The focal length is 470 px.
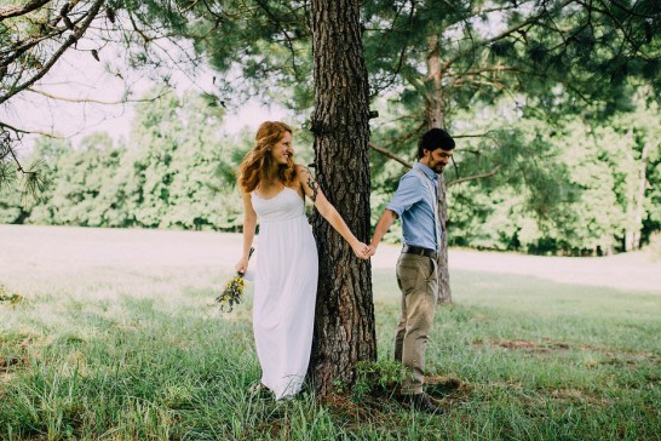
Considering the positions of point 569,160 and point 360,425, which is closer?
point 360,425

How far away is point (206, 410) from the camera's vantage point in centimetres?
274

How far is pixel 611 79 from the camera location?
17.8ft

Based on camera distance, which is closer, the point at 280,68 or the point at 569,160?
the point at 280,68

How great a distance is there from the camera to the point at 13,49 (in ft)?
10.3

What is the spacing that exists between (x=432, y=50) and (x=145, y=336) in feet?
17.8

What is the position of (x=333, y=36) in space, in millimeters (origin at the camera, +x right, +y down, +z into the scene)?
(19, -1236, 3197)

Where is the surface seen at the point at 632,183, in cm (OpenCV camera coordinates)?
(1858, -227, 2943)

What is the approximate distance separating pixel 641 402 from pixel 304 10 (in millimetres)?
4762

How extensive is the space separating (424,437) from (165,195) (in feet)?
134

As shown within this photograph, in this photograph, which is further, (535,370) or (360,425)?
(535,370)

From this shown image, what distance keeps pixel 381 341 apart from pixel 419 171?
2512 millimetres

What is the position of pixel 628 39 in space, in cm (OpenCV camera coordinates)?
(275, -167, 443)

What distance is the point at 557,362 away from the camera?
15.9ft

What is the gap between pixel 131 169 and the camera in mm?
39776

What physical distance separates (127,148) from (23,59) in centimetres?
4242

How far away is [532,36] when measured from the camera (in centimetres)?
781

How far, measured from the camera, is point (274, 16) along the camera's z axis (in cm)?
519

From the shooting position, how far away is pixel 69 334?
4.49m

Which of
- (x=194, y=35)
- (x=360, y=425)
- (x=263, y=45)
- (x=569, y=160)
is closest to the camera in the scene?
(x=360, y=425)

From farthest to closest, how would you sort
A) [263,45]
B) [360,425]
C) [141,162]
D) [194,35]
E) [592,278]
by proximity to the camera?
[141,162] → [592,278] → [263,45] → [194,35] → [360,425]

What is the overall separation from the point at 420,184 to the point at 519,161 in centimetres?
608

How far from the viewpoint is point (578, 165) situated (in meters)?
29.4
